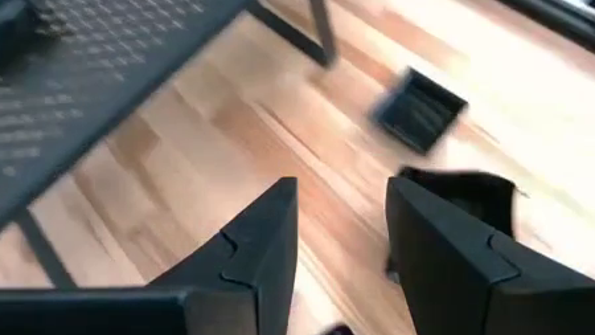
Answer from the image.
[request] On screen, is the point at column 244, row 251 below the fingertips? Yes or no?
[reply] Yes.
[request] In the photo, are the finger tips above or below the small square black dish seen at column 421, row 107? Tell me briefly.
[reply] In the photo, the finger tips are below the small square black dish seen at column 421, row 107.
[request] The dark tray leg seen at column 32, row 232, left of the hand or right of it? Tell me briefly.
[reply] My answer: left.
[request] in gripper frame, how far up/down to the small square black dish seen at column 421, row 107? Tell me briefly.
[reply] Shift 6.6 cm down.
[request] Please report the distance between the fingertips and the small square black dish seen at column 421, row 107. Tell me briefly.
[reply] Estimated at 28.2 cm.
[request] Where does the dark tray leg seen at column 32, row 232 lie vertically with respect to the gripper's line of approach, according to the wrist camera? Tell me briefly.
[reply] Roughly 18.1 cm down.
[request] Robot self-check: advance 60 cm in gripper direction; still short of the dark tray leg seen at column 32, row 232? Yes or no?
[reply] no
